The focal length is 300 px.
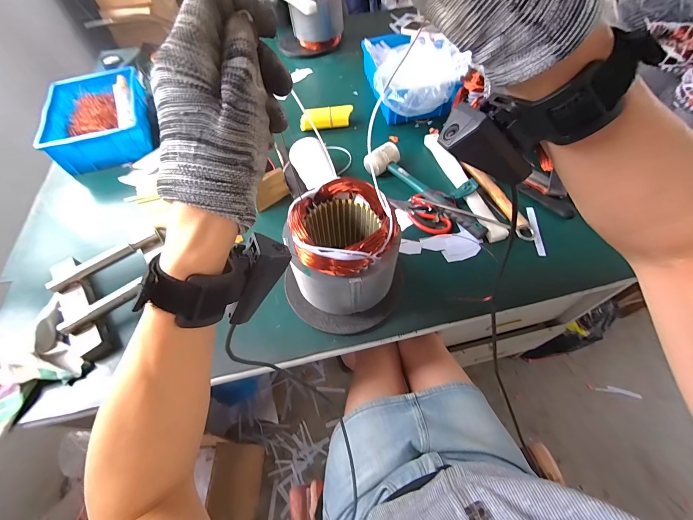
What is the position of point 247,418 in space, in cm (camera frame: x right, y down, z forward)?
(-32.8, 52.7, 101.1)

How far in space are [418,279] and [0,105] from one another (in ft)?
4.828

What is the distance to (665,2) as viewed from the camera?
652mm

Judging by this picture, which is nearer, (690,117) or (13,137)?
(690,117)

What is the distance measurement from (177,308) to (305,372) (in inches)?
40.37

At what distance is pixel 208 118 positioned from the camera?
15.4 cm

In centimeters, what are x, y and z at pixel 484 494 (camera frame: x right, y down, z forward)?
(11.7, 19.9, 25.8)

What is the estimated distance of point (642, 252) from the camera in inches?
9.07

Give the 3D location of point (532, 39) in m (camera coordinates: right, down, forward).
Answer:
(0.087, -0.104, 0.143)

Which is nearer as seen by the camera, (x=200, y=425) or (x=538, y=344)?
(x=200, y=425)

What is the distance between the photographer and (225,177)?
160 mm

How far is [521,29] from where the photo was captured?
0.140m

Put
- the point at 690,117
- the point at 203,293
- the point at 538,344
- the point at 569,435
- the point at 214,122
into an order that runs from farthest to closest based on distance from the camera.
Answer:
1. the point at 569,435
2. the point at 538,344
3. the point at 690,117
4. the point at 203,293
5. the point at 214,122

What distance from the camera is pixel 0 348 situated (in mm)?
473

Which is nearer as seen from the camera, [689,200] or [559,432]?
[689,200]

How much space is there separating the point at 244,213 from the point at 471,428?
21.74 inches

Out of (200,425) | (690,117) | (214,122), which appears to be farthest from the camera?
(690,117)

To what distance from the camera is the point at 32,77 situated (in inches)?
44.76

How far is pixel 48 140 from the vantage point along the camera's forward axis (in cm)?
65.1

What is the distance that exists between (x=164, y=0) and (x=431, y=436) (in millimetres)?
2101

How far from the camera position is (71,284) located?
0.519 metres

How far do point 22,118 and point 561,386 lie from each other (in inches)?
84.51

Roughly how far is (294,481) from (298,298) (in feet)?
2.521
